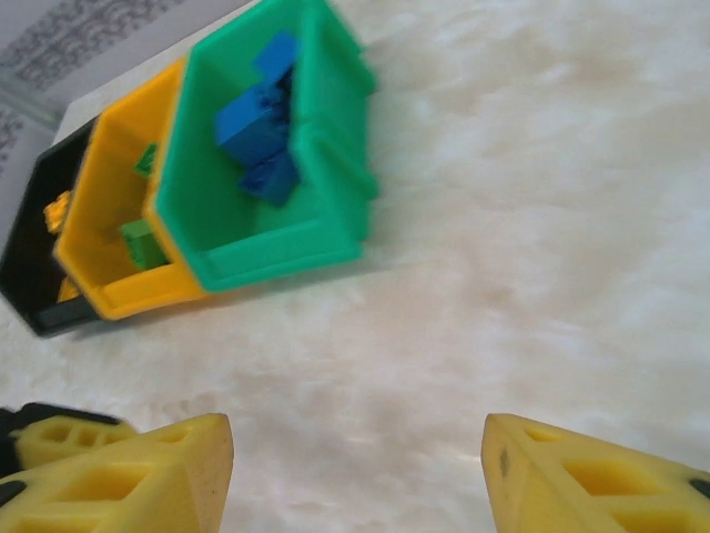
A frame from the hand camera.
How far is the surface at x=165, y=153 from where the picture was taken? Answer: That's 28.4 cm.
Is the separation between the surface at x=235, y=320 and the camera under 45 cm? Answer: Yep
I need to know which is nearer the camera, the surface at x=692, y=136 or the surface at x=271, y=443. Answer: The nearer one is the surface at x=692, y=136.
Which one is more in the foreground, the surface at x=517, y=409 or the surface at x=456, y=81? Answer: Should be the surface at x=517, y=409.
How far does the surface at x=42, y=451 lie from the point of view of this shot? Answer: Approximately 17.5 cm.
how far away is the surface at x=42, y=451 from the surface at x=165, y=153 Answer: That's roughly 18.5 cm.
